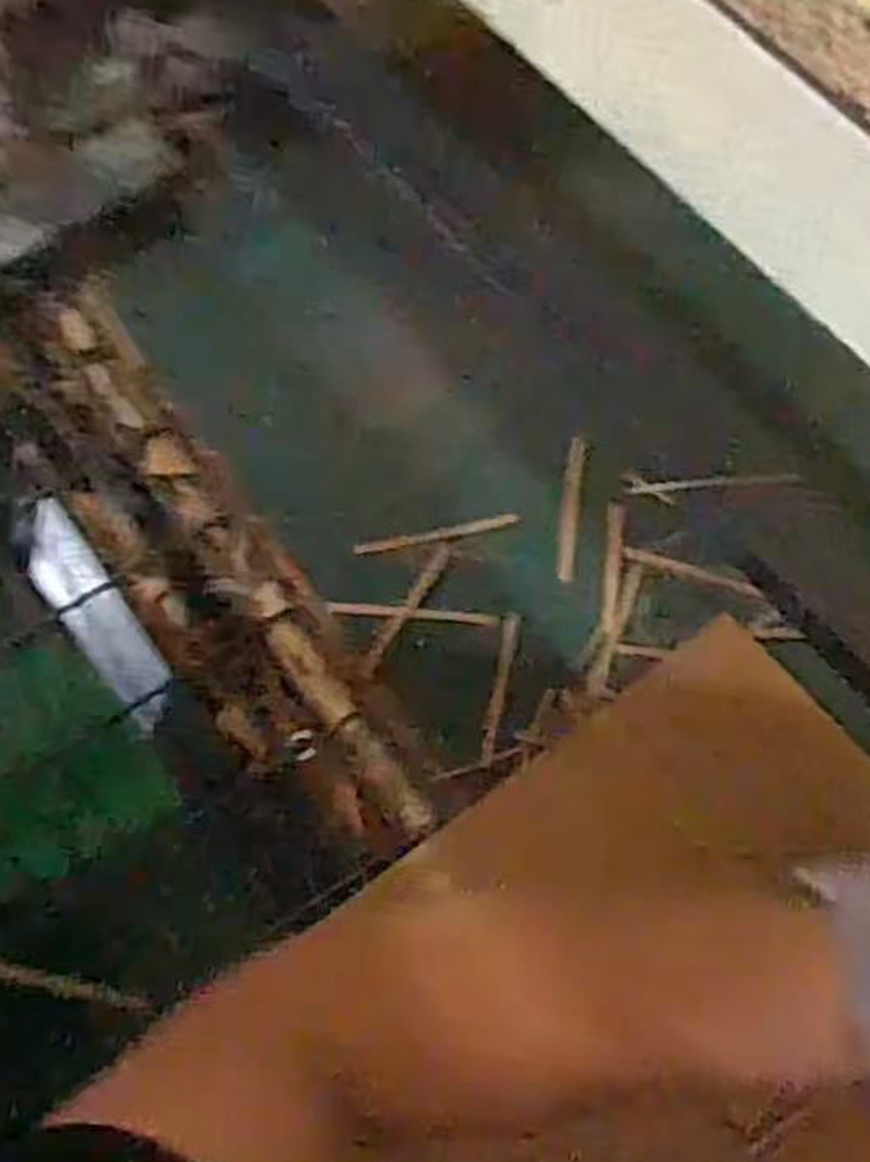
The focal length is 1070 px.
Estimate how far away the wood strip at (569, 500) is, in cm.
94.3
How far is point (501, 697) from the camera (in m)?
0.897
